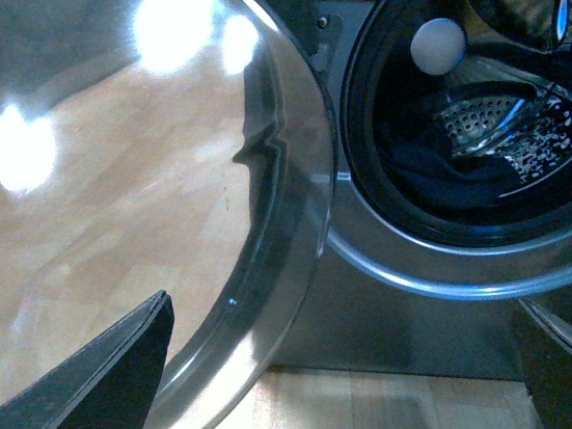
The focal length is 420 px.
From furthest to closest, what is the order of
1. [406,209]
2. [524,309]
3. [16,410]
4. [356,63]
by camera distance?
1. [406,209]
2. [356,63]
3. [524,309]
4. [16,410]

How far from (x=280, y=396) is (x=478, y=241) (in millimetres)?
384

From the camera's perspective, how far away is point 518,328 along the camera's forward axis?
9.4cm

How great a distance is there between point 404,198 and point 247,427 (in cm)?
41.3

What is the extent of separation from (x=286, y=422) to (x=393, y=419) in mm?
174

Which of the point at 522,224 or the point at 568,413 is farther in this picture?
the point at 522,224

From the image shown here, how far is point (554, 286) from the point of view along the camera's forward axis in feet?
1.80

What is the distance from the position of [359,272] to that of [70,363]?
534 millimetres

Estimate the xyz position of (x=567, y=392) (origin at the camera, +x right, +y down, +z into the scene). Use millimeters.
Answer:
(55, 35, 77)

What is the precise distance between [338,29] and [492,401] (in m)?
0.63

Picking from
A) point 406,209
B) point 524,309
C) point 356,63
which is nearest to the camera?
point 524,309

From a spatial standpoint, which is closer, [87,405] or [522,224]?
[87,405]

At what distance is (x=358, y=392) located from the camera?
66.4 centimetres

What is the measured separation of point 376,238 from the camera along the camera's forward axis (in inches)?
21.63

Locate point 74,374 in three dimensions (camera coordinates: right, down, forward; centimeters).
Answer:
(-3.6, 2.7, 7.0)

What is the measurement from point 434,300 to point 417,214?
0.15m

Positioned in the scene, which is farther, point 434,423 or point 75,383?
point 434,423

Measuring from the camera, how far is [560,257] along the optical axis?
21.15 inches

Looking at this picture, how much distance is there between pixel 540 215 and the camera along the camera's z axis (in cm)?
53.5

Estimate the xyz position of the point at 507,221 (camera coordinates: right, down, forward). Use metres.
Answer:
(0.300, 0.010, 0.550)

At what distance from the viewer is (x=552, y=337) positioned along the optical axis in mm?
81

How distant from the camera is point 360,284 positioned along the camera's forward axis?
600 mm

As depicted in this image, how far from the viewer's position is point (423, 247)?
0.56 metres
